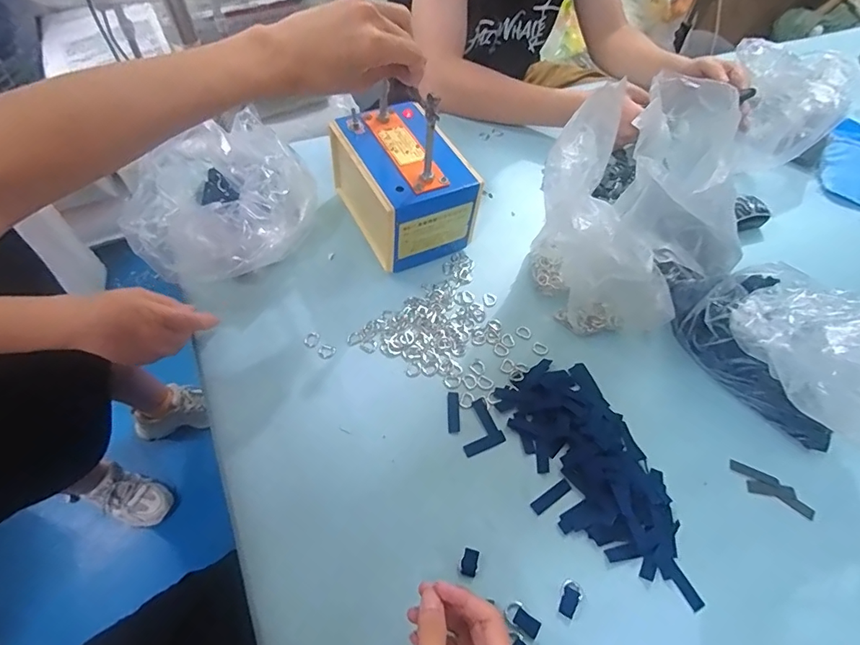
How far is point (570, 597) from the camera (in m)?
0.410
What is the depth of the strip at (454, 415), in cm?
50.7
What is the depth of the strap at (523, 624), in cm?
40.3
